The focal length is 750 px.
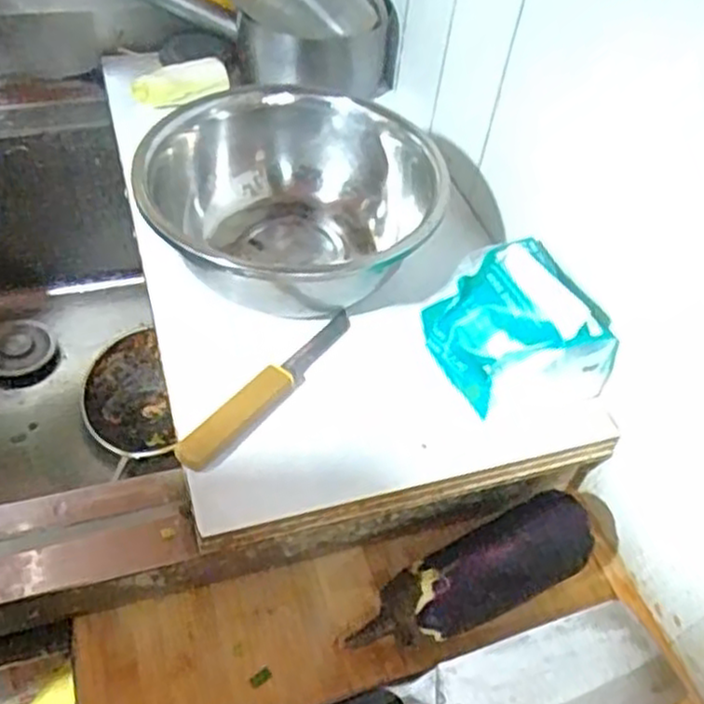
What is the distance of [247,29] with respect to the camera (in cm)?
74.5

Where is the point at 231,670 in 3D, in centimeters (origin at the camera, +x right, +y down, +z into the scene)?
(-7.8, 20.7, 48.6)

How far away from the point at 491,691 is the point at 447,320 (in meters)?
0.250

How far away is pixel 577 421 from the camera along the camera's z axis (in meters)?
0.527

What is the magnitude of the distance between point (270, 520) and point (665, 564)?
0.273m

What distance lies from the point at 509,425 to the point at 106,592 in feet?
0.944

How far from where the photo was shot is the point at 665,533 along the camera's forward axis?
52.0 cm

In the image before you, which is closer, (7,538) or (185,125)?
(7,538)

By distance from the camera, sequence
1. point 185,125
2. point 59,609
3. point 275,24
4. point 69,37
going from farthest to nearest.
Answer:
point 69,37
point 275,24
point 185,125
point 59,609

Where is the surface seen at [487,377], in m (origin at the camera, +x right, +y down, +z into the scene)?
(0.093, 0.017, 0.513)

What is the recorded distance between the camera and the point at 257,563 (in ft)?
1.713

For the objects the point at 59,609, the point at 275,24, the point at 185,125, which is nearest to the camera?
the point at 59,609

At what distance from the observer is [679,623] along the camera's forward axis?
51.2cm

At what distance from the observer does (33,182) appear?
82.2 centimetres

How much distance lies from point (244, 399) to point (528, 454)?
19.8 cm

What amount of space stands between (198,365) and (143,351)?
0.532 ft

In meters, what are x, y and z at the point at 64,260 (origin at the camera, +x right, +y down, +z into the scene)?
(-0.350, -0.112, 0.902)

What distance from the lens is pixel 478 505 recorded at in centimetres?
55.1

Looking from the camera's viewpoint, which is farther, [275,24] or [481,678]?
[275,24]

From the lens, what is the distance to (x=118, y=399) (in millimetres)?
834

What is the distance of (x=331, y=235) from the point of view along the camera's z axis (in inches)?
25.80

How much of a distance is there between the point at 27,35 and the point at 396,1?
1.306ft

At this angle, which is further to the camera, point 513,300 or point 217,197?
point 217,197
